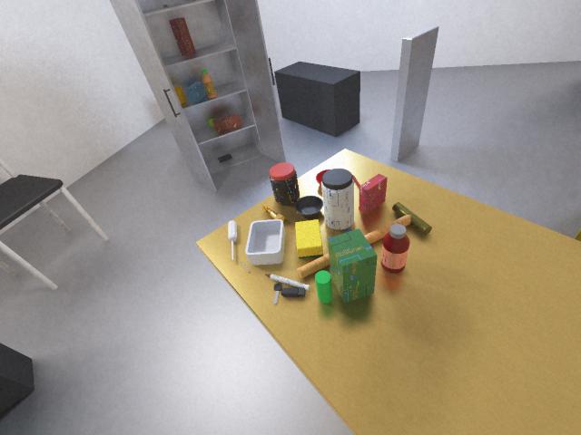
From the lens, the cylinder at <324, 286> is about 22.0 inches away.
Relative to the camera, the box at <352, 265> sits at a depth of 20.2 inches.
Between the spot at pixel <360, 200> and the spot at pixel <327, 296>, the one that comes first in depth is the spot at pixel <327, 296>.
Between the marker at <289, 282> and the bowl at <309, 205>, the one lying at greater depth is the bowl.
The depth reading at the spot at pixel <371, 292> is 23.4 inches.
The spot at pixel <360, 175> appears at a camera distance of 35.7 inches.
